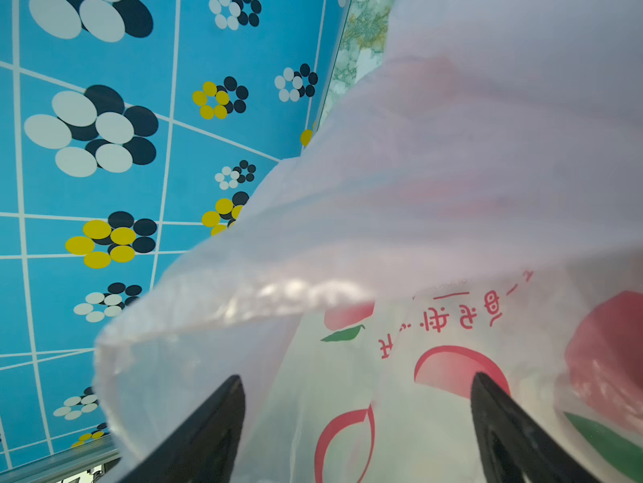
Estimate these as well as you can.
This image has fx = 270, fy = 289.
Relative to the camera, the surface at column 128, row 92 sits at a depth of 35.6 centimeters.
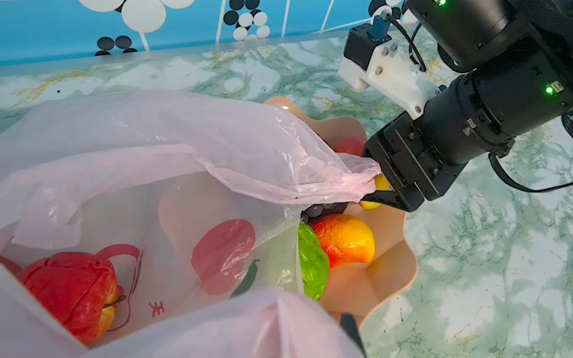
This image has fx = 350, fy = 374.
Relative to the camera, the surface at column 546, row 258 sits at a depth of 44.4 centimeters.
